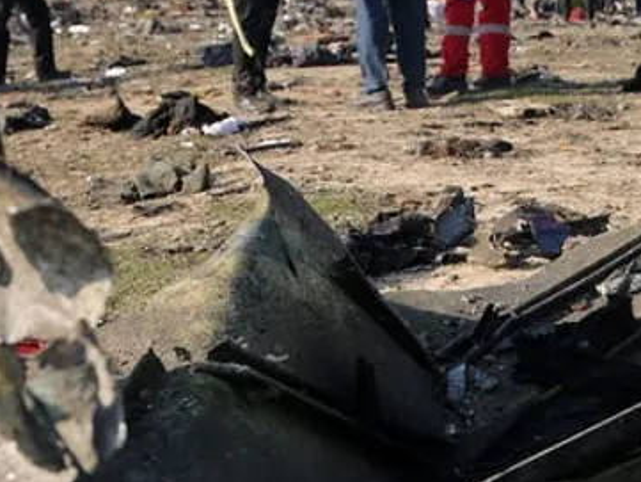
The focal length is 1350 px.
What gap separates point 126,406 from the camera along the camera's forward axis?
8.48 feet

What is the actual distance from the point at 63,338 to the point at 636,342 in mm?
2766

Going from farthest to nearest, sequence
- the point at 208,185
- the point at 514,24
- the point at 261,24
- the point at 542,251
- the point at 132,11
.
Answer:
the point at 132,11 → the point at 514,24 → the point at 261,24 → the point at 208,185 → the point at 542,251

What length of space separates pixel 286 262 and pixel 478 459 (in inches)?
26.8

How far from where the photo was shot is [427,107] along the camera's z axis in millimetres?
9682

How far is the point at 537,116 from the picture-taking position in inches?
362

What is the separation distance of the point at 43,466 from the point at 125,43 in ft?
54.8

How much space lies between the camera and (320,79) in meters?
12.0

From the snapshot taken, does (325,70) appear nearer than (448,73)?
No

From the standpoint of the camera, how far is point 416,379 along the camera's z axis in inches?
136

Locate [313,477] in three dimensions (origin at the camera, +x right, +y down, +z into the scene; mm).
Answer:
(-13, 465, 2680)

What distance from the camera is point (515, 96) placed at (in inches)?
398

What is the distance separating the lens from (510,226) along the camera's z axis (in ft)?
18.8

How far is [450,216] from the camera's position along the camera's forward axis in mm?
6004

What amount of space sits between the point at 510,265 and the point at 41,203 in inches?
164

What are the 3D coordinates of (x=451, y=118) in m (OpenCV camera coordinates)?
(0.90, -0.84, 9.20)

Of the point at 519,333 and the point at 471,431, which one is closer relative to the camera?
the point at 471,431

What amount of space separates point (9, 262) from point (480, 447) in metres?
1.90

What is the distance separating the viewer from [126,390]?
2.63m

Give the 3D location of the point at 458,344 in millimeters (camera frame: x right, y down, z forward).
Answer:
(428, 319, 4169)

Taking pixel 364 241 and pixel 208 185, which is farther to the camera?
pixel 208 185

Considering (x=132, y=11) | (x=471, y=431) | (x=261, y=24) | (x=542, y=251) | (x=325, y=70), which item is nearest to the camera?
(x=471, y=431)

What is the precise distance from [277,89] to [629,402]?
7928mm
